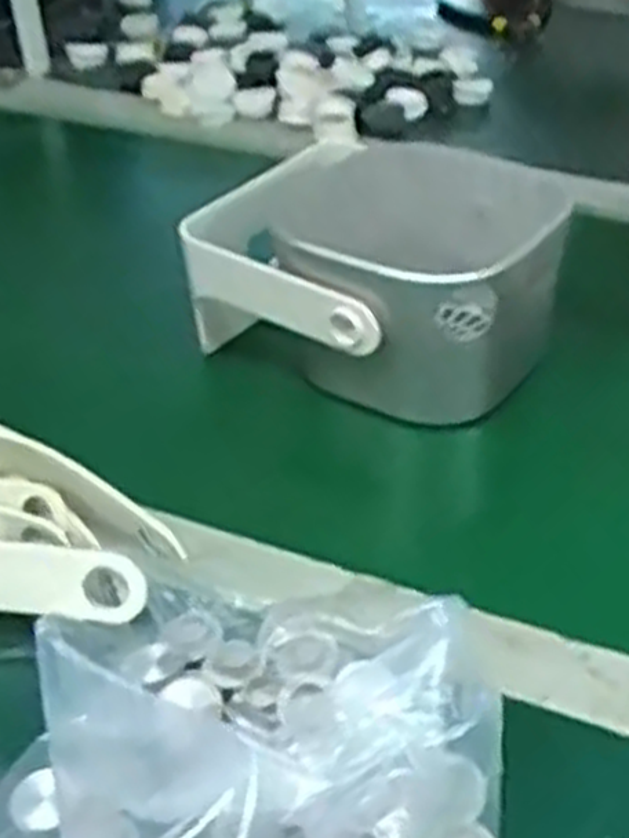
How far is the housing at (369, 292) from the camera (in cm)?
63.6
